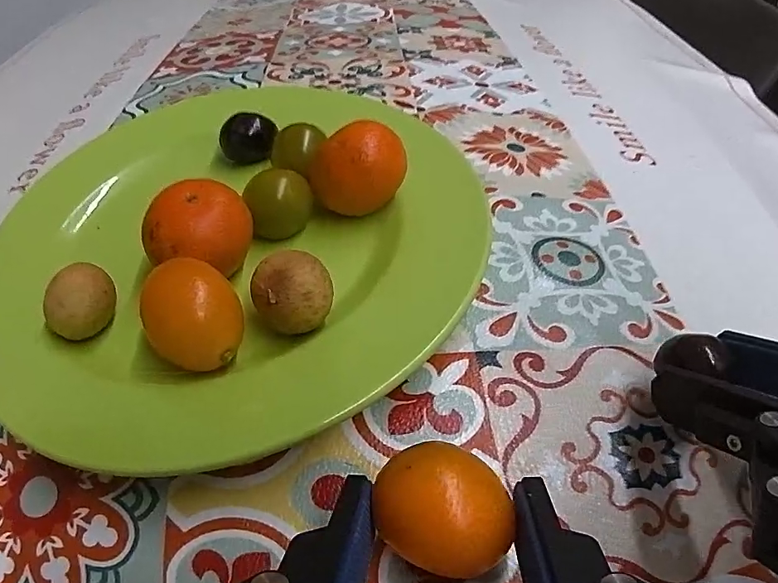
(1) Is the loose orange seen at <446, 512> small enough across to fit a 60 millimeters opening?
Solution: yep
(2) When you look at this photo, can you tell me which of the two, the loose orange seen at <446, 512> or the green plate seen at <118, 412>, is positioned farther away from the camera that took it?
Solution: the green plate
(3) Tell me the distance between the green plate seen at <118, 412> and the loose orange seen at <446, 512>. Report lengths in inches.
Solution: 3.9 inches
